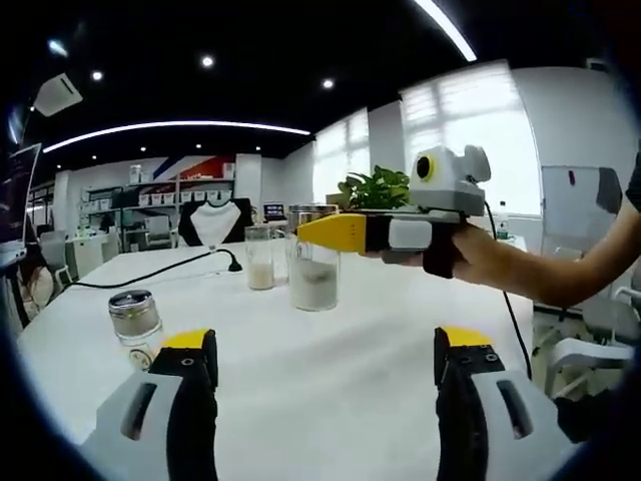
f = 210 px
Question: Please determine whether point x=363, y=113 is closer to the camera than point x=449, y=220. Format: JSON
Answer: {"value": false}

Question: Range to point x=368, y=166 (feet)? Format: JSON
Answer: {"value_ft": 10.3}

Question: Estimate the true distance between point x=449, y=220 and point x=193, y=195. Answer in feet. Format: JSON
Answer: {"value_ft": 17.0}

